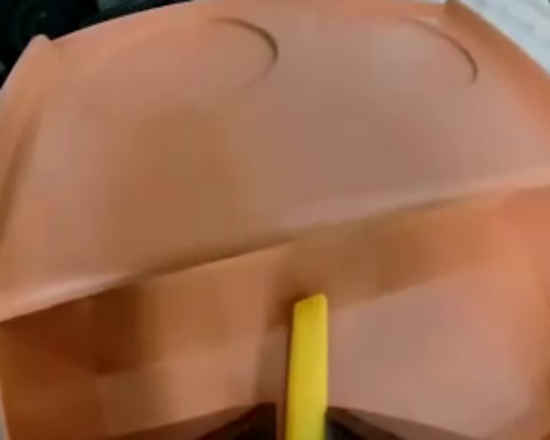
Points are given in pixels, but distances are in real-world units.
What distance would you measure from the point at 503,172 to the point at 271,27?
111mm

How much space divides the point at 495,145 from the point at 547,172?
2.2 centimetres

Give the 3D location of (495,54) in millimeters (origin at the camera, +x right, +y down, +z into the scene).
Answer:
(108, -89, 116)

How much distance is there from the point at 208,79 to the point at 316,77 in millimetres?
39

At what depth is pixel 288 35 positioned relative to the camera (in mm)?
117

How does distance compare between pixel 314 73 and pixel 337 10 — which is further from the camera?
pixel 337 10

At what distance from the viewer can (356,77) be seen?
0.330 ft

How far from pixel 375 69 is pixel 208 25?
3.09 inches

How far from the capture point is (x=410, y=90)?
0.319ft

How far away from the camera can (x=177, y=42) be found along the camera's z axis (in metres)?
0.118

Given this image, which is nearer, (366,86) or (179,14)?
(366,86)

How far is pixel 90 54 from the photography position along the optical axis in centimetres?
12.1

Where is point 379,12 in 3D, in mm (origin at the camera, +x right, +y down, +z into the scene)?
(51, -110, 132)

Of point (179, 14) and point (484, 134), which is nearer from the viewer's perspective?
point (484, 134)

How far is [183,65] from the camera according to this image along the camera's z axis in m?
0.108

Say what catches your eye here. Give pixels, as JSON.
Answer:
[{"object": "yellow utility knife", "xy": [303, 393]}]

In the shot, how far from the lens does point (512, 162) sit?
7.9 centimetres

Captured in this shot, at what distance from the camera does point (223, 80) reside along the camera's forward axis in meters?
0.101
